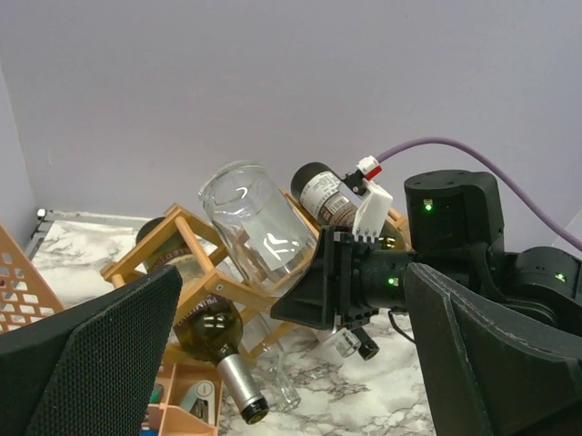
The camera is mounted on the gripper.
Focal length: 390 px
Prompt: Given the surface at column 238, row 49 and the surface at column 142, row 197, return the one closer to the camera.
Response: the surface at column 238, row 49

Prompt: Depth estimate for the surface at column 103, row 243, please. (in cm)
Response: roughly 72.8 centimeters

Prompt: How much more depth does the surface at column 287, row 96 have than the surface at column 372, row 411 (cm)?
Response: roughly 9.7 centimeters

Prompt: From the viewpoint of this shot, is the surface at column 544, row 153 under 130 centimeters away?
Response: yep

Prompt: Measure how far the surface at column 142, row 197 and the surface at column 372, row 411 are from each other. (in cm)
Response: roughly 56.6 centimeters

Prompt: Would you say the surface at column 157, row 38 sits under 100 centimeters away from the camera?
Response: yep

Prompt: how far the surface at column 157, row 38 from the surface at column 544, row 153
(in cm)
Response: roughly 77.2 centimeters

